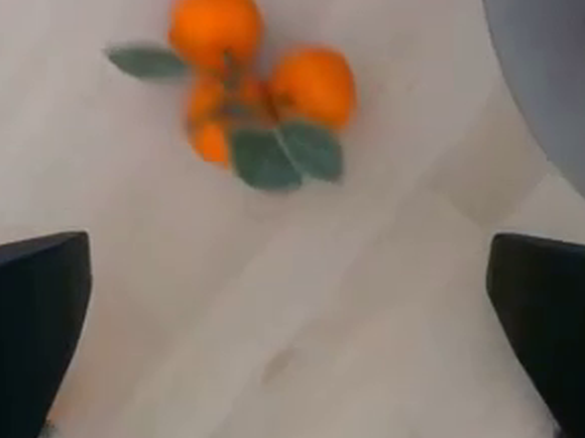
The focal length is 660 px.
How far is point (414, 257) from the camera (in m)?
0.34
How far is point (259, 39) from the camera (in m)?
0.32
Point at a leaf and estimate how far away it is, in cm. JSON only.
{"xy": [311, 142], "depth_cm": 28.8}
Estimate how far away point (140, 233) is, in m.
0.33
